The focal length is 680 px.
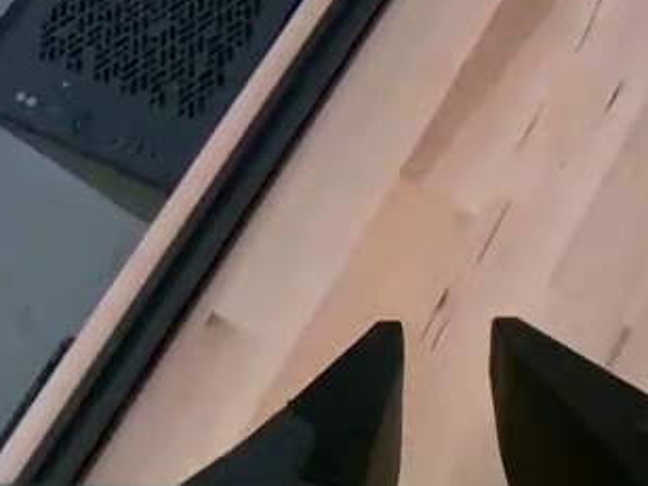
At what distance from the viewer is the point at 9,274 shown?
4.353 feet

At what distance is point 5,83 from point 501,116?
0.51 m

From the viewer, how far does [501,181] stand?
1.077 ft

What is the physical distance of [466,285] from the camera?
0.32 m

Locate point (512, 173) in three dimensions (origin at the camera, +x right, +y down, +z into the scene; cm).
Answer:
(9.3, -3.4, 32.8)

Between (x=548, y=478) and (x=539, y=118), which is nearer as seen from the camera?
(x=548, y=478)

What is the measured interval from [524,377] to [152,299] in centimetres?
27.1

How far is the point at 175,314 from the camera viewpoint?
33.3 cm

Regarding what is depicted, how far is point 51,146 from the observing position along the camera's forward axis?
2.155 ft

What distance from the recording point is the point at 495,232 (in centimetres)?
32.2

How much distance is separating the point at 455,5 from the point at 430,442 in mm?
224

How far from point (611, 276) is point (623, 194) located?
0.136ft

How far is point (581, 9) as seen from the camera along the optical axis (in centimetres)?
34.4

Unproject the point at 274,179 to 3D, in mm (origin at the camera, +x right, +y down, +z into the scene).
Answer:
(-24, -32, 349)

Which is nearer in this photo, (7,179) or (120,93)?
(120,93)

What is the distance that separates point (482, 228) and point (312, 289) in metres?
0.09

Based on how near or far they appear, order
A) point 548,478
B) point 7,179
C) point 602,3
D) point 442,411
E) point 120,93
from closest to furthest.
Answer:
point 548,478 → point 442,411 → point 602,3 → point 120,93 → point 7,179

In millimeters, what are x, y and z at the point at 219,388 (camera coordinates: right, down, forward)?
(-48, 68, 327)

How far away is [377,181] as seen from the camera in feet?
1.11

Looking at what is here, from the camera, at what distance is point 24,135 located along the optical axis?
67.0cm

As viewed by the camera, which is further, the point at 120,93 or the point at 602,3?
the point at 120,93

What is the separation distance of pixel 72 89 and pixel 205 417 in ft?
1.39

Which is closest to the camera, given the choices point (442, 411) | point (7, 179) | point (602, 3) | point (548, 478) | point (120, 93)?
point (548, 478)
